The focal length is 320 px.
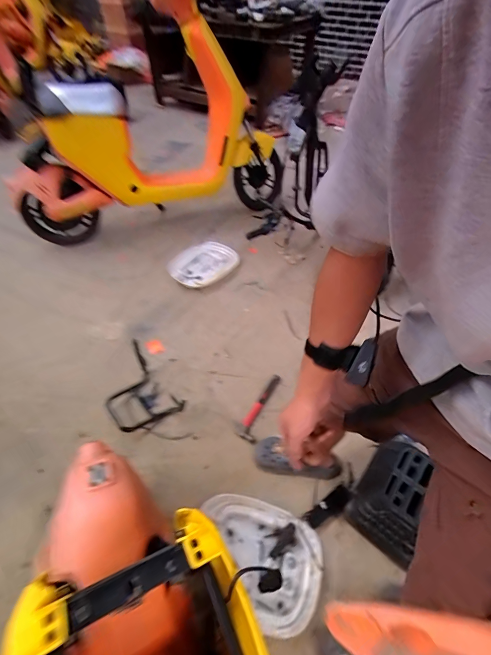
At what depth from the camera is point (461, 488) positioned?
46.1 cm

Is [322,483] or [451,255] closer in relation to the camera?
[451,255]

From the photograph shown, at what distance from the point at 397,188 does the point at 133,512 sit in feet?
2.368

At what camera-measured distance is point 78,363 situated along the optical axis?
1327 millimetres

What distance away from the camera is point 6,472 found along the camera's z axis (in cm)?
101.0

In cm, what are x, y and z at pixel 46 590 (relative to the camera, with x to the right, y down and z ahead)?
(-23.7, 31.3, 38.1)

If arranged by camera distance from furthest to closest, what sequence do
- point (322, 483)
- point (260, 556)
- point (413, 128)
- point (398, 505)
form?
1. point (322, 483)
2. point (260, 556)
3. point (398, 505)
4. point (413, 128)

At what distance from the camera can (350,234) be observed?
357mm

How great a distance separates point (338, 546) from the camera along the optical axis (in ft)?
2.988

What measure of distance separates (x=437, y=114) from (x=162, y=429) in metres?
1.153

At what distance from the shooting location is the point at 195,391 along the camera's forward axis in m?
1.251

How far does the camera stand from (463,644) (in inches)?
12.58

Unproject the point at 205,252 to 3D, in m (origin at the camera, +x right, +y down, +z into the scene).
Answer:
(-0.234, -0.440, 1.872)

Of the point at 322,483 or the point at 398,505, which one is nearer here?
the point at 398,505

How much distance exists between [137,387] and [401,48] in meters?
1.226

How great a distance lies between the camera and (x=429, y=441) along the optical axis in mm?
518

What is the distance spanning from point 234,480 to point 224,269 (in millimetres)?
1092

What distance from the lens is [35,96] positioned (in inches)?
69.18

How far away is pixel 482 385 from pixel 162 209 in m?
2.390

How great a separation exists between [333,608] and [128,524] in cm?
41.2

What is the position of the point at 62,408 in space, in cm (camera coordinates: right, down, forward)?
(-71.1, 31.5, 124.1)

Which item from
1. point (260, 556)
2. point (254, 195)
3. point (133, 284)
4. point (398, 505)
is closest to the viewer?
point (398, 505)

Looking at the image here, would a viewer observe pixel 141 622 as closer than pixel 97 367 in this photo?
Yes
